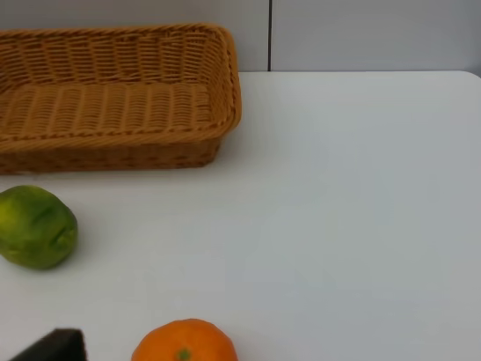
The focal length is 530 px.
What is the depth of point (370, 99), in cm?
61.7
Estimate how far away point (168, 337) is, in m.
0.353
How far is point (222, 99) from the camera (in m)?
0.534
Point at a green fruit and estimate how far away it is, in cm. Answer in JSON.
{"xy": [38, 224], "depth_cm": 41.2}
